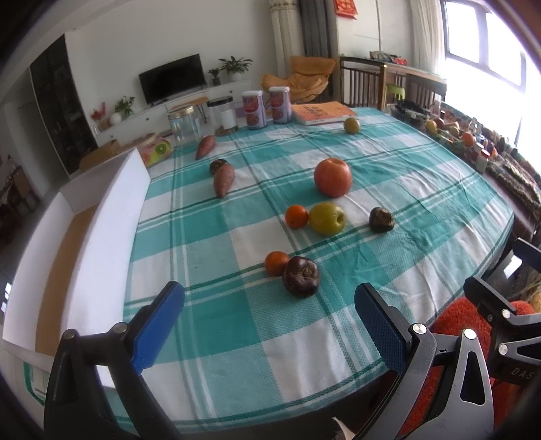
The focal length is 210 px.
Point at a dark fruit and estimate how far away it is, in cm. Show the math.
Position in the image: (301, 274)
Endpoints: (294, 296), (309, 258)
Apparent size = sqrt((309 - 294)^2 + (296 - 258)^2) = 41 px
Real size ≈ 4.6 cm
Depth = focal length * real size / apparent size = 210 * 4.6 / 41 = 23.6 cm
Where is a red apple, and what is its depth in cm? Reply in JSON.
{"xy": [333, 173], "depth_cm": 31.9}
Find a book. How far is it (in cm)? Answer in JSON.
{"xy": [325, 112], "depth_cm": 61.0}
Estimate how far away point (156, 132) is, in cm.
237.6
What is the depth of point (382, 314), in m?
0.078
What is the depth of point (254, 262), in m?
0.277
